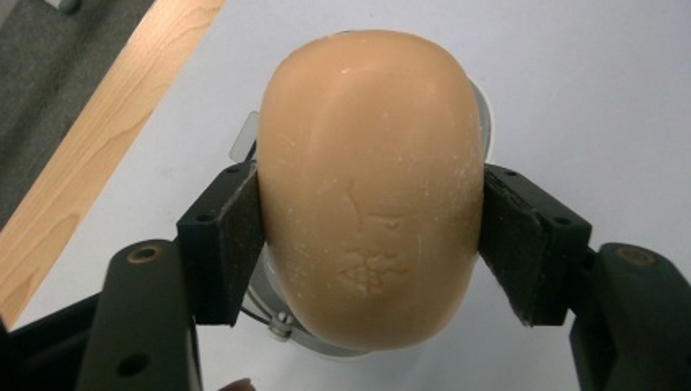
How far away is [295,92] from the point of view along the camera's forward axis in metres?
0.08

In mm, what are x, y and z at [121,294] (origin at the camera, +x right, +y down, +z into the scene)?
(-39, 17, 62)

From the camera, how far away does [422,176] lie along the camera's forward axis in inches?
3.22

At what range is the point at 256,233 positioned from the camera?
3.74 inches

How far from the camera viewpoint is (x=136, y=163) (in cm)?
20.9

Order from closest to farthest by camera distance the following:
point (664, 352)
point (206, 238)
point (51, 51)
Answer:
1. point (664, 352)
2. point (206, 238)
3. point (51, 51)

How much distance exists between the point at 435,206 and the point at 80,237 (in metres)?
0.22

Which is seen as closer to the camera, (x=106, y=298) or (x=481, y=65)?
(x=106, y=298)

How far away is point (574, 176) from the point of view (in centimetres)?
17.4

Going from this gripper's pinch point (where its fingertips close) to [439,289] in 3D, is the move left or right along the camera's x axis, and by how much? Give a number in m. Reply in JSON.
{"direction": "right", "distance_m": 0.019}

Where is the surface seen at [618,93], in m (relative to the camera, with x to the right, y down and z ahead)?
(0.136, -0.051, 0.175)

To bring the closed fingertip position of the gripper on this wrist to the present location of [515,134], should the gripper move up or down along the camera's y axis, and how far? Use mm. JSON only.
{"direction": "up", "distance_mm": 27}

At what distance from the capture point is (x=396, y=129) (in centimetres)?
8.0

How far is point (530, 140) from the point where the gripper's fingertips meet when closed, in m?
0.12

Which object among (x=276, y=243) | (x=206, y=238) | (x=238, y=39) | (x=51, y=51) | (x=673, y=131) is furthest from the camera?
(x=51, y=51)

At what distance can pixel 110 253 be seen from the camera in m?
0.20

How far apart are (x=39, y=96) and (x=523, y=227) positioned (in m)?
1.33

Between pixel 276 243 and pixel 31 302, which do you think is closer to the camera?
pixel 276 243

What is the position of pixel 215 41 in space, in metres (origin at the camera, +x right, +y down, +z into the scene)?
(-0.078, -0.093, 0.212)

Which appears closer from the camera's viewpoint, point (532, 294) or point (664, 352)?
point (664, 352)

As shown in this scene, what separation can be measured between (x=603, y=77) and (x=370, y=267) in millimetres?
173

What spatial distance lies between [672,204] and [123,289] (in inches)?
8.63

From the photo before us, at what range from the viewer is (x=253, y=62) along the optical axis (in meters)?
0.21

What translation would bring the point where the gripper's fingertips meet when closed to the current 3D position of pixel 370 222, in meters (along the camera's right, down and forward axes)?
(0.001, 0.011, -0.025)

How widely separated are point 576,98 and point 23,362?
0.733 ft

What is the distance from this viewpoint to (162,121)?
210mm

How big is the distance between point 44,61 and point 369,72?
52.47 inches
